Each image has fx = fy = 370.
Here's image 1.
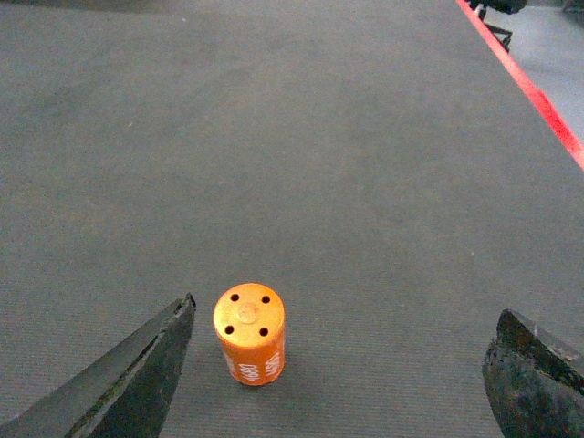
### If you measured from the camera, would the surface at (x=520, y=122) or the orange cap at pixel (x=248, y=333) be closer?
orange cap at pixel (x=248, y=333)

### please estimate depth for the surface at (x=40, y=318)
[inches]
12.0

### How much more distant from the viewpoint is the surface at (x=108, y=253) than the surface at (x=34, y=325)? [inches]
2.1

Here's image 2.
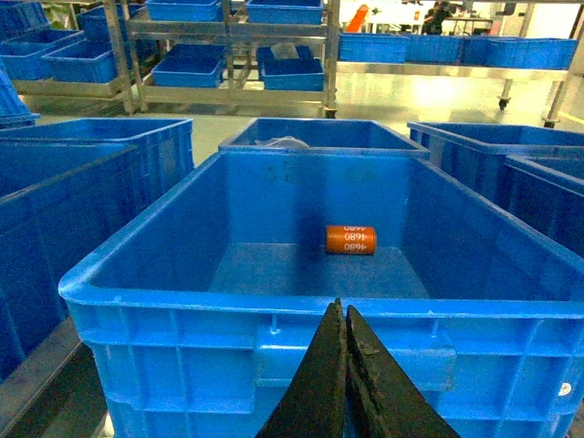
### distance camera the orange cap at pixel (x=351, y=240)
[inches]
22.9

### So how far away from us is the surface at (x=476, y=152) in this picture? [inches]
25.8

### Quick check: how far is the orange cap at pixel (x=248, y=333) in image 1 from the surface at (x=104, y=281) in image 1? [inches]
7.3

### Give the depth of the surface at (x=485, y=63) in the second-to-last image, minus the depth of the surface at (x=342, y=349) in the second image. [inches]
25.0

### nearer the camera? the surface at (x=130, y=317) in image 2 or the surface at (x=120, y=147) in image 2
surface at (x=130, y=317) in image 2

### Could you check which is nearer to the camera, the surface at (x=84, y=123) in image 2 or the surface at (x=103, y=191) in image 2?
surface at (x=103, y=191) in image 2

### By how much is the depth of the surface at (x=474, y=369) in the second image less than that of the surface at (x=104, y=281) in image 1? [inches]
5.0

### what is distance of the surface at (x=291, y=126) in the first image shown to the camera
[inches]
20.7

